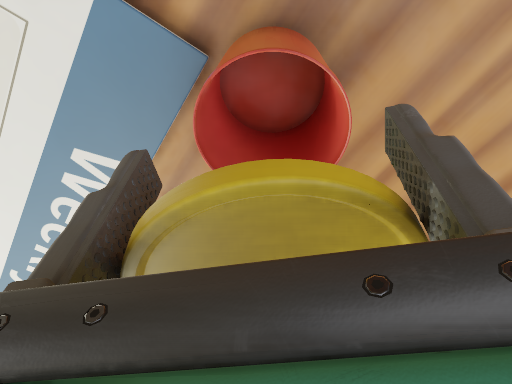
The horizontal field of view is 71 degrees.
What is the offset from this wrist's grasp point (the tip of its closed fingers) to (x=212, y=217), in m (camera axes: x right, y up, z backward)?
(-0.016, -0.025, 0.052)

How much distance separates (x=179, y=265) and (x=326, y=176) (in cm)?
5.5

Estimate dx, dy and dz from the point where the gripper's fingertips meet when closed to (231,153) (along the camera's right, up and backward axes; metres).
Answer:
(-0.022, 0.011, -0.117)

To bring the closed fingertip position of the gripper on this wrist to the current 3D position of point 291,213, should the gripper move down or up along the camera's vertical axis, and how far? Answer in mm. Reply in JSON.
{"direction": "down", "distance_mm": 24}

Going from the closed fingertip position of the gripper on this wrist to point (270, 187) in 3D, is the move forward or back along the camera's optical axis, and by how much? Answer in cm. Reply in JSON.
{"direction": "back", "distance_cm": 6.1}

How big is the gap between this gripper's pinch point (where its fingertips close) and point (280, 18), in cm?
15.8

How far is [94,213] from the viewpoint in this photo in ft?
0.387

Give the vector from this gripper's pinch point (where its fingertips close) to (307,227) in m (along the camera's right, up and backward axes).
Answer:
(0.011, -0.028, 0.049)

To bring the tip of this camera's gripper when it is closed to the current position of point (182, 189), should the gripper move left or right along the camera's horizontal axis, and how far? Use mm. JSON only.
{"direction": "left", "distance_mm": 24}

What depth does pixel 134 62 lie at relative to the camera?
10.87 inches

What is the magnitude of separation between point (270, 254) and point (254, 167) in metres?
0.031

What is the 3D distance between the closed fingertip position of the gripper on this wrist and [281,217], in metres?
0.057

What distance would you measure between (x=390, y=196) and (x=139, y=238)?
0.071 metres

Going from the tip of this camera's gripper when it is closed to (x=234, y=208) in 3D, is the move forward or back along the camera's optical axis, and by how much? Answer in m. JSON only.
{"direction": "back", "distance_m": 0.054}

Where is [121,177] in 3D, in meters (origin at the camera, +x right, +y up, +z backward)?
(-0.051, 0.005, -0.136)

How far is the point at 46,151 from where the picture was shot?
1.068ft

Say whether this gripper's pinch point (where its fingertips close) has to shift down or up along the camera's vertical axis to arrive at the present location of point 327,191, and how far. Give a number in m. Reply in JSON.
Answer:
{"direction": "down", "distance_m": 0.018}

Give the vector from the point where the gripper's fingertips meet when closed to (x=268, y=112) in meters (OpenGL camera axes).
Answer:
(0.007, 0.050, -0.153)

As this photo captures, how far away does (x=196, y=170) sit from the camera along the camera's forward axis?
13.56 inches

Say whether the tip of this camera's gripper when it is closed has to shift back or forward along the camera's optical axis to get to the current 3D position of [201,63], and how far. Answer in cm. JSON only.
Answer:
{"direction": "forward", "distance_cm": 12.3}
